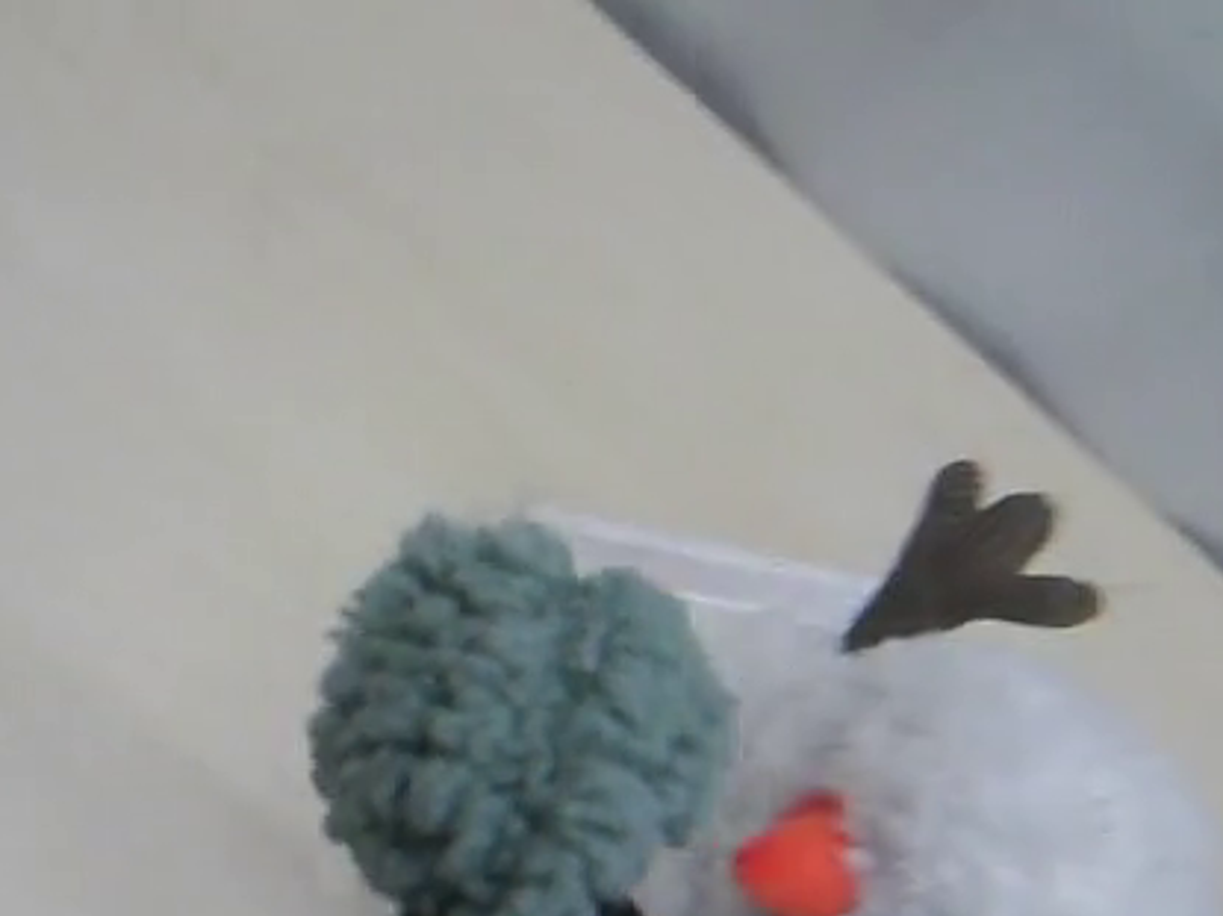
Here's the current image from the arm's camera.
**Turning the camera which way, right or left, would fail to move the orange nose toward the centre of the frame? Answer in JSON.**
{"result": "left"}

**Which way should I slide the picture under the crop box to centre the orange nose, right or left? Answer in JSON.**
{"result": "left"}

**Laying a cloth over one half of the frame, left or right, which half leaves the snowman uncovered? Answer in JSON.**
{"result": "left"}

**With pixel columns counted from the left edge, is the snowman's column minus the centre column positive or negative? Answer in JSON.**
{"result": "positive"}

